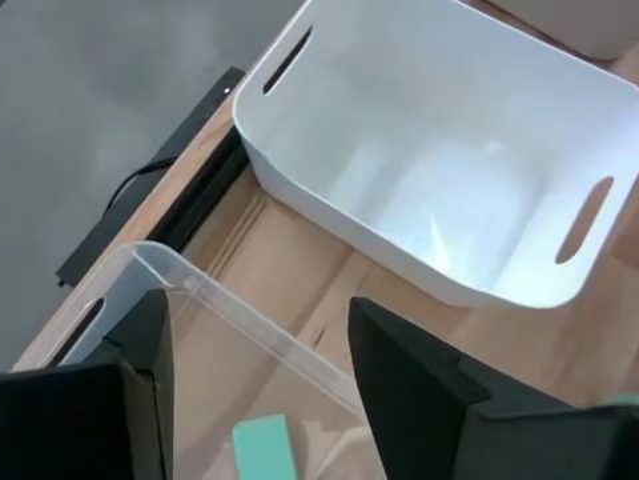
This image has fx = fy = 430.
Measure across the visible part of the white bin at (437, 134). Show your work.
Physical span: about 19.7 cm
Edges: (265, 55), (608, 229)
Span in pixels = sqrt((608 - 265)^2 + (229 - 55)^2) = 385 px
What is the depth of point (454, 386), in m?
0.061
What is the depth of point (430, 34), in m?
0.269
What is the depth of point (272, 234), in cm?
29.7
